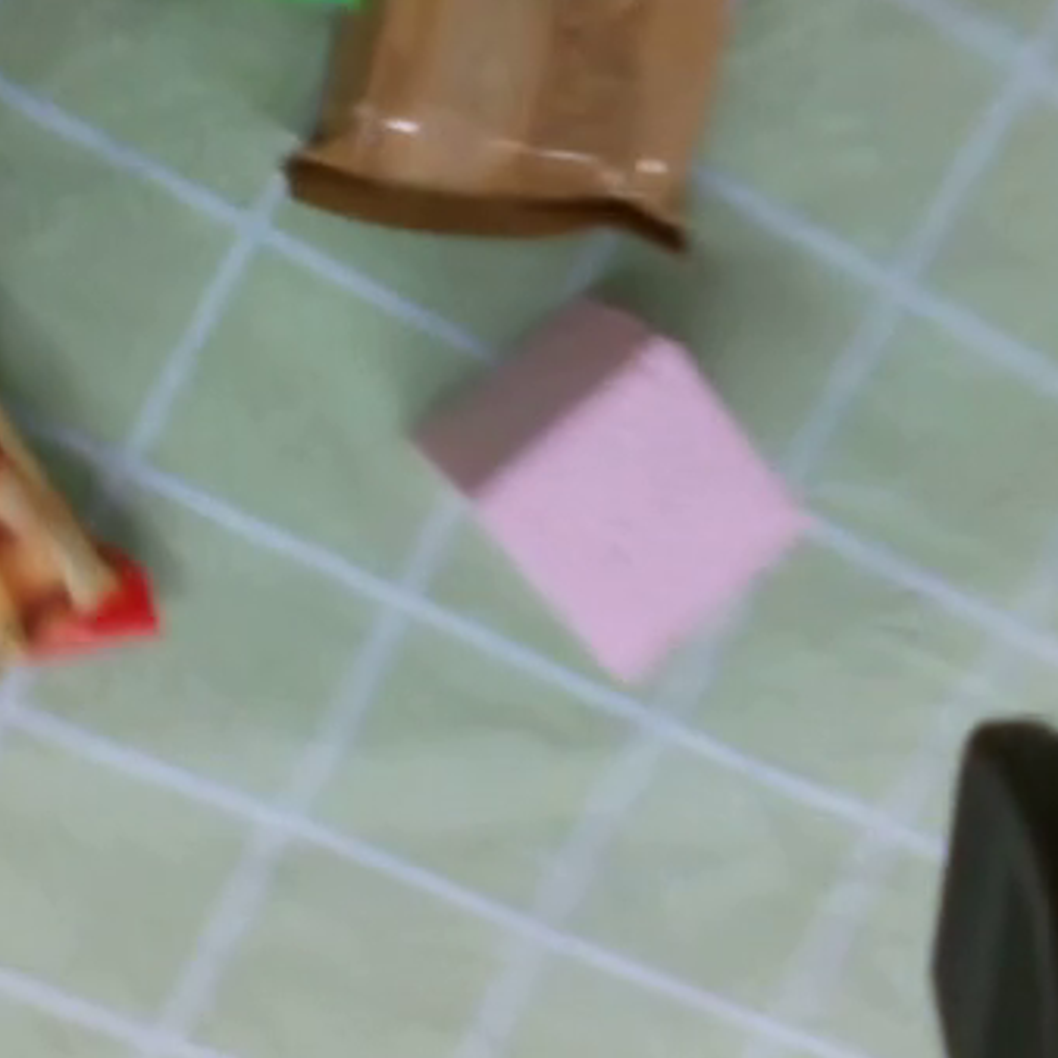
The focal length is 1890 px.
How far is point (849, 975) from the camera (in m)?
0.332
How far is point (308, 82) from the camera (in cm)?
28.3
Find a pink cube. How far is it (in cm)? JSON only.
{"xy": [602, 458], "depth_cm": 26.5}
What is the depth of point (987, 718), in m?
0.328
